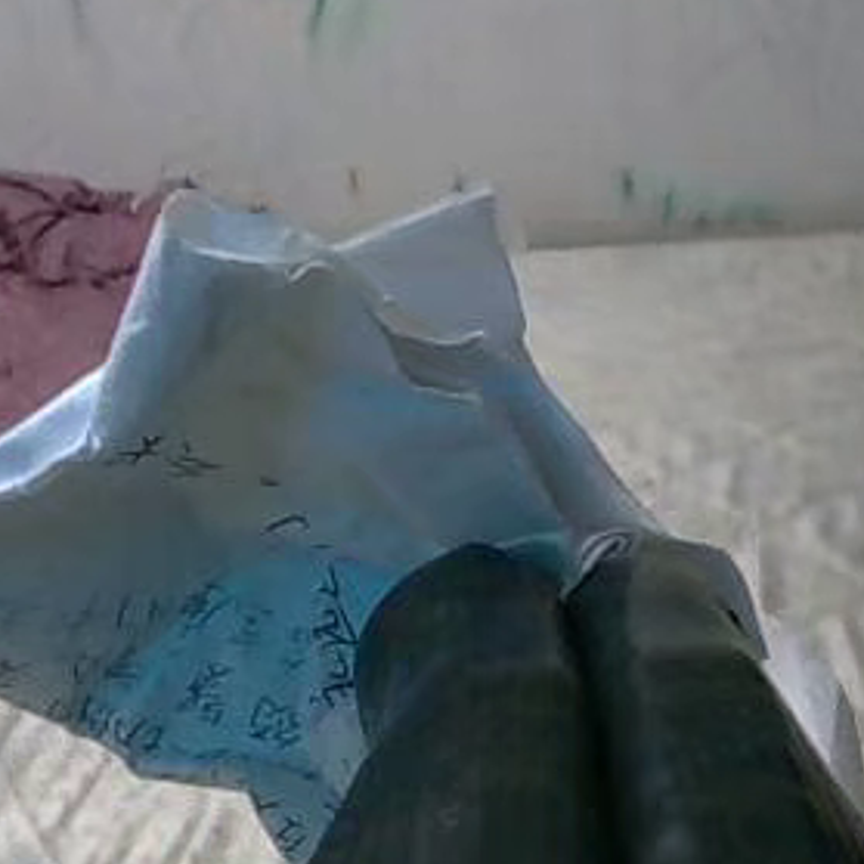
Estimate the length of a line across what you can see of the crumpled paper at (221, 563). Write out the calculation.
True span ≈ 5.8 cm
Edge pixels: (67, 727), (507, 260)
Span in pixels = √((507 - 67)² + (727 - 260)²) = 642 px
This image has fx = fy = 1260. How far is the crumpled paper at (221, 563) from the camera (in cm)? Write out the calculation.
Distance from the camera = focal length × true span / span in pixels = 1260 × 5.8 / 642 = 11.4 cm
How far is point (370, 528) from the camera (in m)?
0.104
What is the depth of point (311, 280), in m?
0.093
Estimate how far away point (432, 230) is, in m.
0.111
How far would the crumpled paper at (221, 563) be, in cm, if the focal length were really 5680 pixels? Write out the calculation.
Distance from the camera = focal length × true span / span in pixels = 5680 × 5.8 / 642 = 51.3 cm
